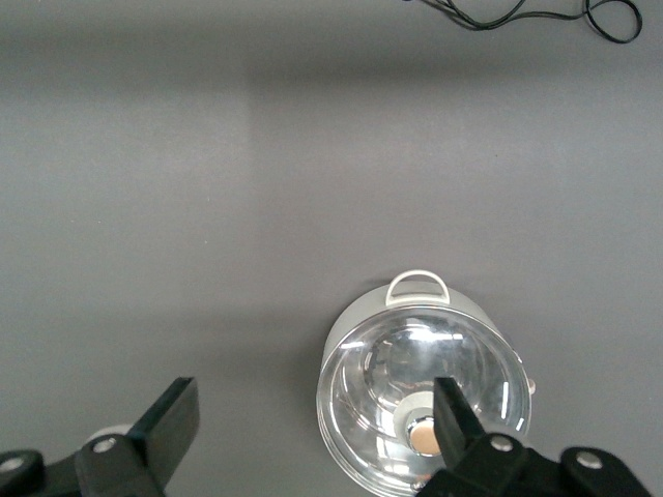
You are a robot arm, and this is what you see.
> Of the two, pixel (379, 19) and pixel (162, 383), which one is farther back?
Pixel (162, 383), by depth.
> Please determine how far apart pixel (336, 446) and the pot @ (422, 399) are. A rough figure will do.
Roughly 13 centimetres.
> What's the distance to the pot @ (422, 399) from the camera position? A rough figure will do.
Maybe 41 centimetres.
> Can you tell if pixel (270, 188) is more than 100 centimetres away from the camera? (Y/N)
N
> Check whether the distance from the camera to pixel (173, 324) exceeds 28 centimetres. (Y/N)
Y
> Please determine how far apart pixel (162, 383) and pixel (379, 19) are. A rough figure will do.
Roughly 61 centimetres in a straight line.
> Compute the depth of pixel (336, 446) in camera coordinates. A rough figure will do.
It's about 47 centimetres away.
> What's the range from the camera to pixel (481, 66)? A rough figure will do.
About 53 centimetres from the camera.
